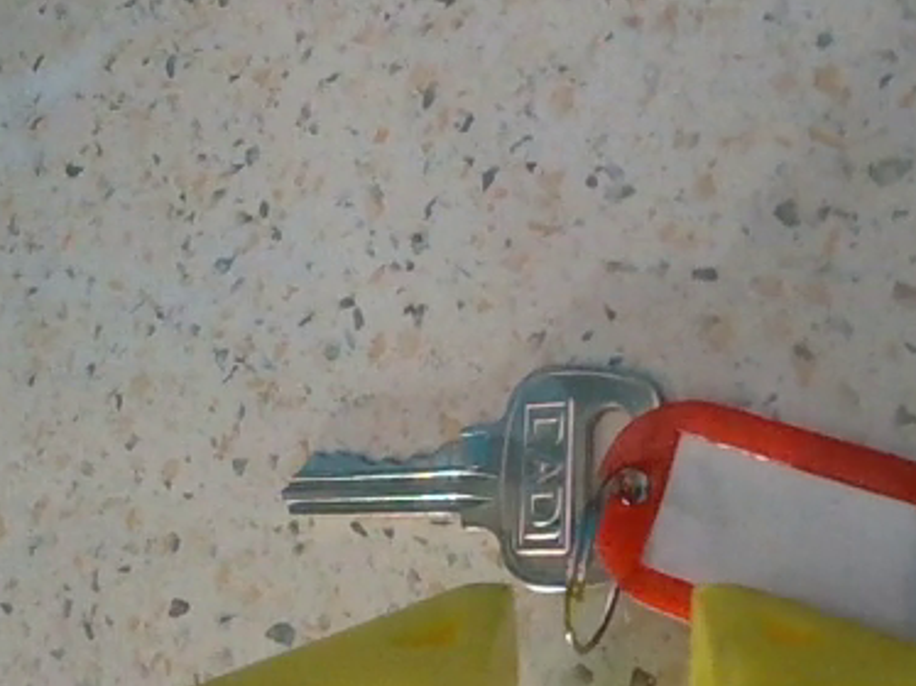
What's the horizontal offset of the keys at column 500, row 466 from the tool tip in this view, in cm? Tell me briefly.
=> About 1.2 centimetres left, I think.
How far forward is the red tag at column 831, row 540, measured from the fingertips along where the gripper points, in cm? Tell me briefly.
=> About 0.6 centimetres.
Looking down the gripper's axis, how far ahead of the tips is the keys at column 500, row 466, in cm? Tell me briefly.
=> Around 2.4 centimetres to go.
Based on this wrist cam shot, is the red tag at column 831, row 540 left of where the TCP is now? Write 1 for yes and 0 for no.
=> 0
